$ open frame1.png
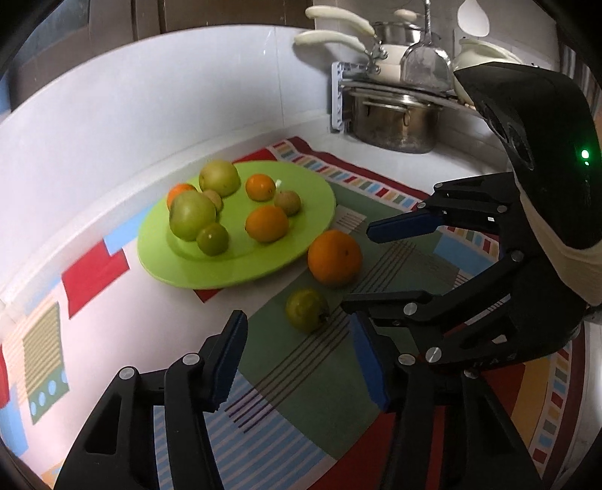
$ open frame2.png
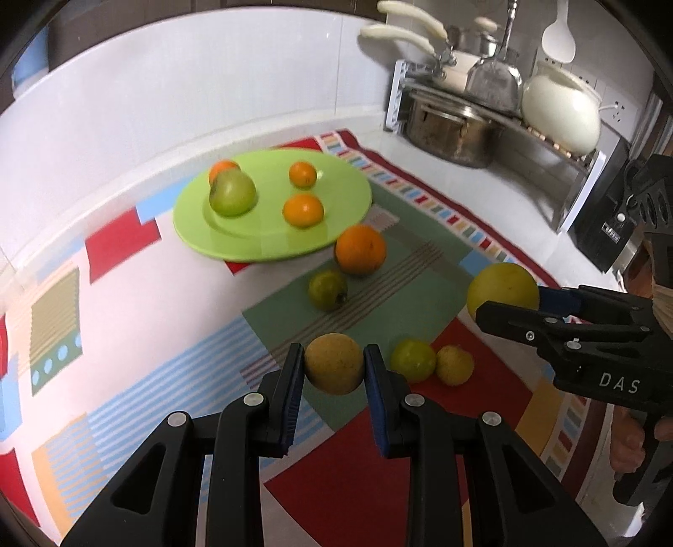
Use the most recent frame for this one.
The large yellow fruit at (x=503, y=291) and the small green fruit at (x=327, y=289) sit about 117 millimetres from each other.
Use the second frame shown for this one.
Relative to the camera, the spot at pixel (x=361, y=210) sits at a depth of 246 millimetres.
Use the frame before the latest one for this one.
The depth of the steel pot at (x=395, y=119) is 338 millimetres.
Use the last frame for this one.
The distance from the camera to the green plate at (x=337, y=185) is 288 millimetres.
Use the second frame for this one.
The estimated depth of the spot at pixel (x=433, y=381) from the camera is 163 millimetres.
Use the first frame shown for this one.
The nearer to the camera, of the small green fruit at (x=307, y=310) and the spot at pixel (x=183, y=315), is the small green fruit at (x=307, y=310).
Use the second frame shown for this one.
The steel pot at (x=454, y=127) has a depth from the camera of 345 millimetres.
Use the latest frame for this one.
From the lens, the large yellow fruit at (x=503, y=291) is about 130 millimetres away.
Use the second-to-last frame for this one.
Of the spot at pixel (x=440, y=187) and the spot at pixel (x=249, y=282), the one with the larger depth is the spot at pixel (x=249, y=282).
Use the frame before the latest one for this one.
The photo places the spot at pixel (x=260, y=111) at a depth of 339 millimetres.
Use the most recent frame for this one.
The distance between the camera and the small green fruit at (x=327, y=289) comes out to 180 millimetres.
